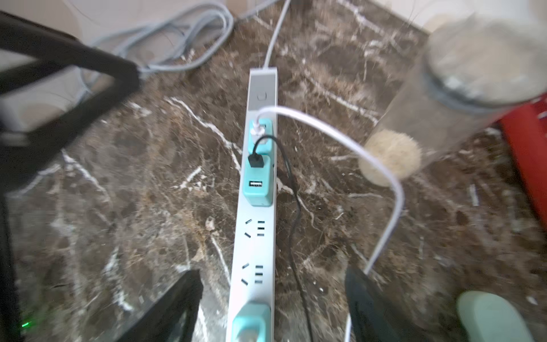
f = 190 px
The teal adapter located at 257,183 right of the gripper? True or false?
False.
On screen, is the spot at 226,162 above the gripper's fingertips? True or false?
True.
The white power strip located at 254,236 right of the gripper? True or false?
False.
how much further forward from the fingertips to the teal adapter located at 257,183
Roughly 9.2 cm ahead of the tips.
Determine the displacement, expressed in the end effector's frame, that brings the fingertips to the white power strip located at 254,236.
Shift 2.0 cm left, 6.4 cm down and 9.2 cm forward.
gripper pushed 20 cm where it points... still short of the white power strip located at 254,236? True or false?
False.
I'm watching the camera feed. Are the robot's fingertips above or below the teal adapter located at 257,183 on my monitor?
The robot's fingertips appear below the teal adapter located at 257,183 in the image.
